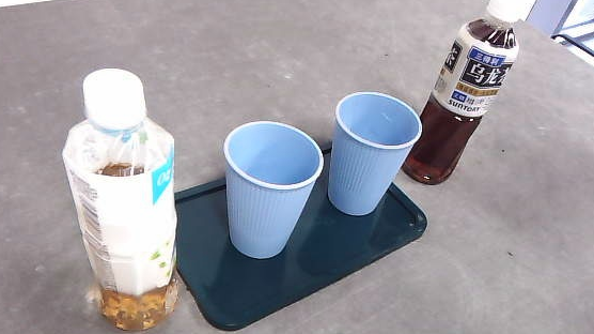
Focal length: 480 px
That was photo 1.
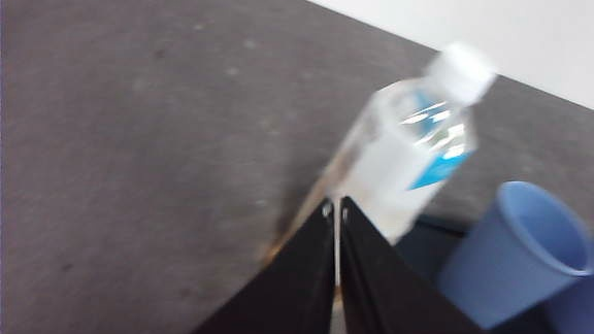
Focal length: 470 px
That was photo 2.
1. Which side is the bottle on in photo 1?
left
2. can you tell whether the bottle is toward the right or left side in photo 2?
right
